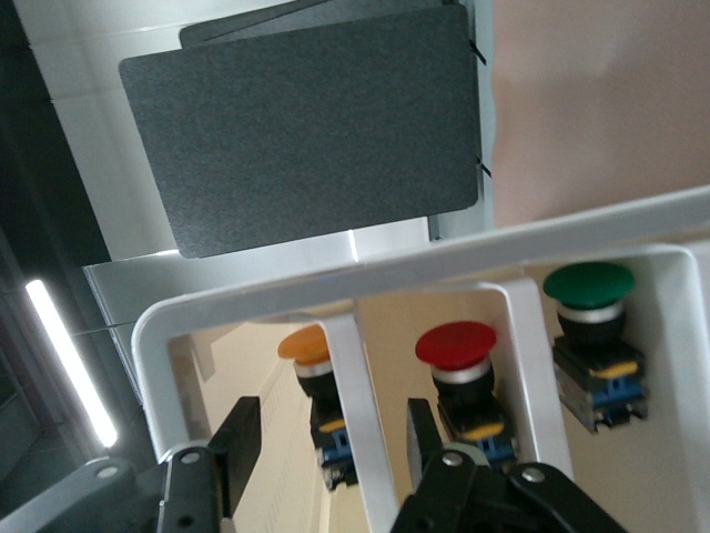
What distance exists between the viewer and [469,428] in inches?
7.64

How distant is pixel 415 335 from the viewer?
0.729ft

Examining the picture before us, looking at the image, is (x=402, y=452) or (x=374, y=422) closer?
(x=374, y=422)

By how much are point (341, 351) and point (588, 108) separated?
12.59 inches

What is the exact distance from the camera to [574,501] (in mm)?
96

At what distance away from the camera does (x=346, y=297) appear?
0.150 meters

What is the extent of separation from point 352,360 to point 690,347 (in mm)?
132

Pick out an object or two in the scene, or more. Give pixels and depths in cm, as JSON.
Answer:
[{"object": "white handle bar", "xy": [372, 444], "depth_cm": 16.0}]

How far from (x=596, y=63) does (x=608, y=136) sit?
0.056m

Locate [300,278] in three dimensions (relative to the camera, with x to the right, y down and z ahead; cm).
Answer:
(-2.0, 0.2, 15.0)

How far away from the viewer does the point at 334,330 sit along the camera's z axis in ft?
0.514

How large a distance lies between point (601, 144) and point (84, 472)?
384mm

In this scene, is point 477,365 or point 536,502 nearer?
point 536,502

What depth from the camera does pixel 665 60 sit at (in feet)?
0.876

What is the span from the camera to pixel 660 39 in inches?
10.56

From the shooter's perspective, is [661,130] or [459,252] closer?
[459,252]

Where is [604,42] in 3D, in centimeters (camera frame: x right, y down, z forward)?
(18.3, -17.0, 31.8)

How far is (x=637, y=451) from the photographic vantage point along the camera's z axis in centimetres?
21.4
